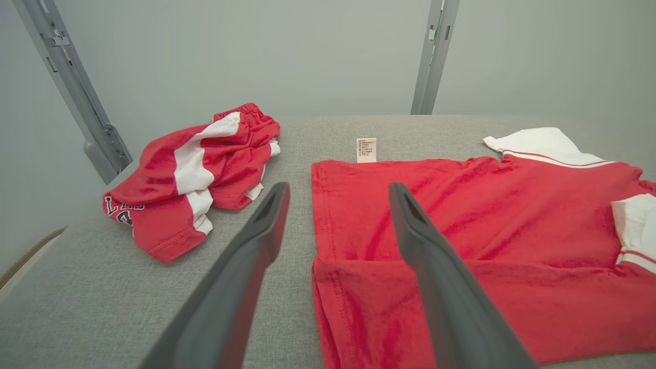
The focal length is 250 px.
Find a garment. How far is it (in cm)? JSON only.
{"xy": [199, 170], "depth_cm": 25.8}
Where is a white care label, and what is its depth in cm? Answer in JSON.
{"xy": [365, 152], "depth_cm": 32.0}
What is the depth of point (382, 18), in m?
0.659
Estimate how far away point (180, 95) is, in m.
0.743
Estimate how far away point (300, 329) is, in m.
0.185
